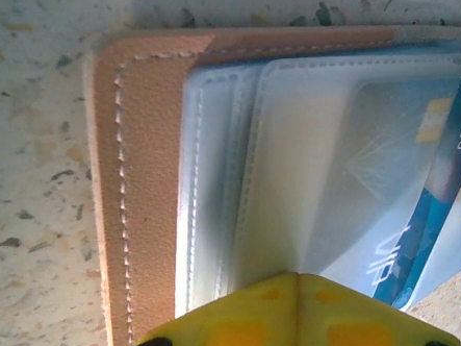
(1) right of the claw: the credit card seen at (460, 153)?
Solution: Yes.
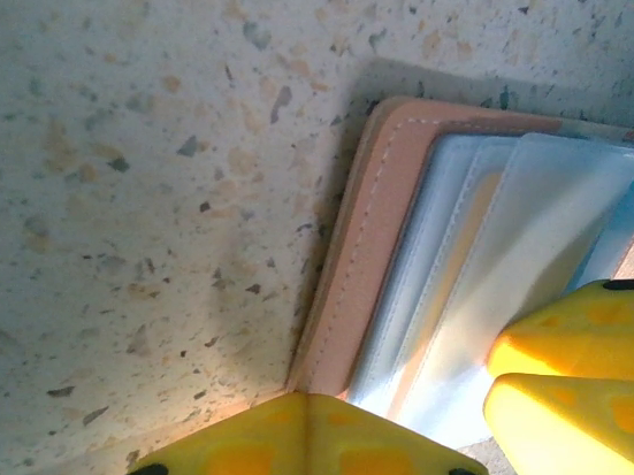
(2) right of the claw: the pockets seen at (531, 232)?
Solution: Yes.
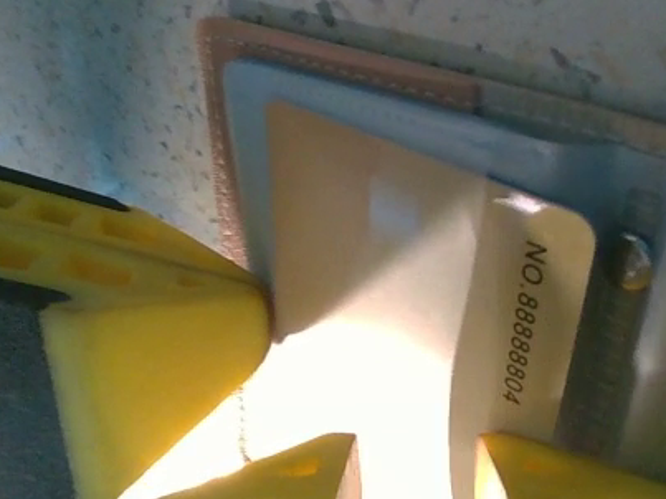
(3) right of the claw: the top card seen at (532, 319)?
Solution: Yes.
